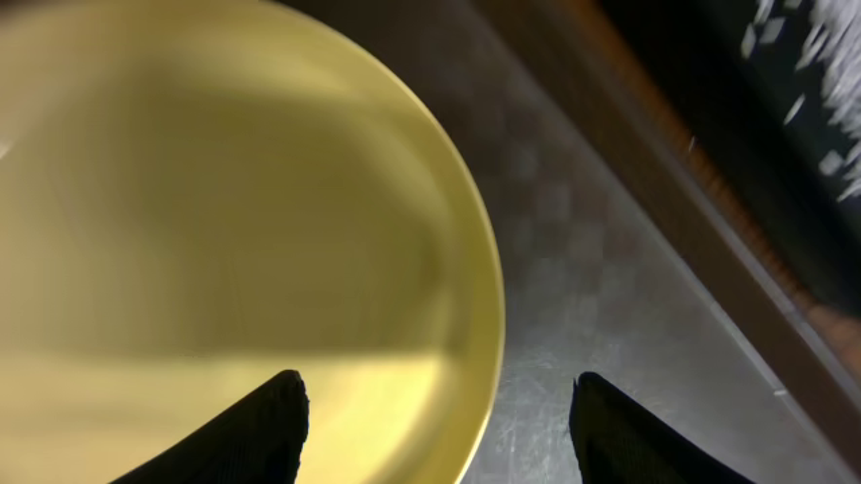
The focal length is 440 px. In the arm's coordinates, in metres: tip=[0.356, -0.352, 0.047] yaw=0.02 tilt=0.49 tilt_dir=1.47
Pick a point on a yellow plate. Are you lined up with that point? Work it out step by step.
Yellow plate: pixel (246, 237)
Spot straight below the gripper: (421, 349)
Error right in the picture ≈ -0.057 m
Error up in the picture ≈ 0.036 m
Picture right, in the arm's axes = (cos(yaw), sin(yaw)) = (cos(0.02), sin(0.02)) = (1.000, 0.020)
Picture up, in the arm's axes = (-sin(yaw), cos(yaw)) = (-0.020, 1.000)
Move = error right * picture right + error up * picture up = -0.057 * (1.000, 0.020) + 0.036 * (-0.020, 1.000) = (-0.058, 0.035) m
New position = tip + move = (0.356, -0.352) + (-0.058, 0.035) = (0.298, -0.317) m
Distance to move = sqrt((-0.058)^2 + 0.035^2) = 0.068 m
Lined up (within 0.02 m)? 0.068 >= 0.02, so no
